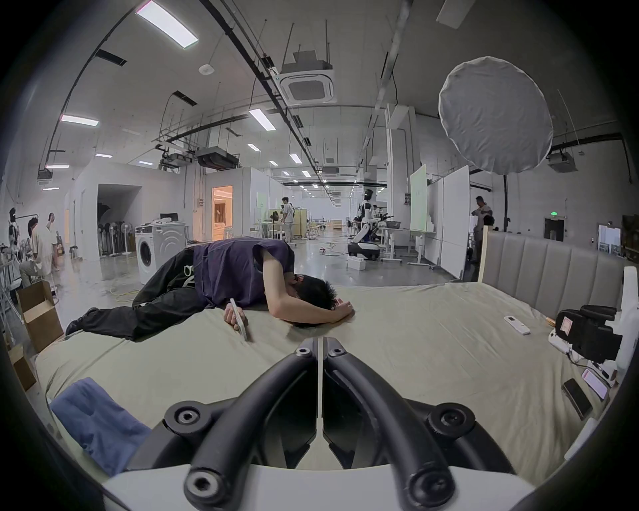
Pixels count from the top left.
Input: Work out which of the spot at <267, 263> and the spot at <434, 256> is closer to the camera.
A) the spot at <267, 263>
B) the spot at <434, 256>
Output: A)
Input: What's the distance from my viewpoint to the spot at <423, 387>?
A) 6.7 inches
B) 1.9 inches
C) 12.7 inches
D) 3.6 inches
Output: C)
Input: Depth of the spot at <195, 256> from the viewer?
A) 5.0 inches
B) 9.1 inches
C) 30.2 inches
D) 16.6 inches
Output: C)
Input: Looking at this photo, what's the depth of the spot at <382, 355>?
A) 18.0 inches
B) 10.9 inches
Output: A)
Input: Which one is more in the foreground, the spot at <170, 242> or the spot at <450, 203>?
A) the spot at <450, 203>
B) the spot at <170, 242>
Output: B)
